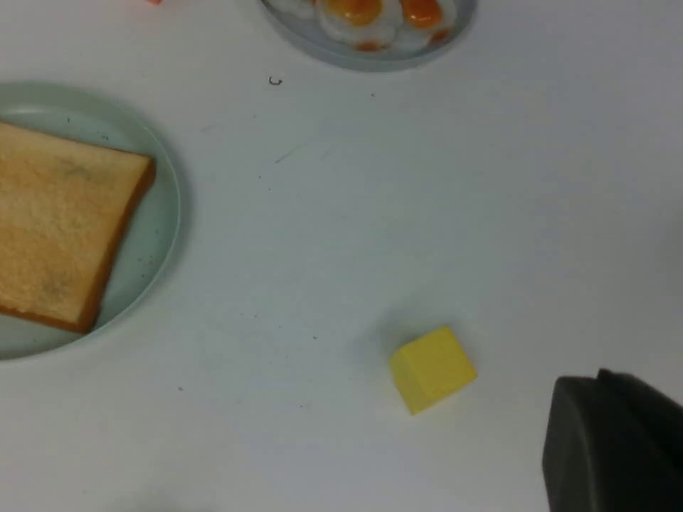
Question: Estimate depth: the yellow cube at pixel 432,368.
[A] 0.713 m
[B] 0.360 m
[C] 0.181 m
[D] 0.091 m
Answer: B

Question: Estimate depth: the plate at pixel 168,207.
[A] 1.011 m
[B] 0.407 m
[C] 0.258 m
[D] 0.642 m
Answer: B

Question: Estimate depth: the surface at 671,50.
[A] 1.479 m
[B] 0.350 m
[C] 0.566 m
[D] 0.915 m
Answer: C

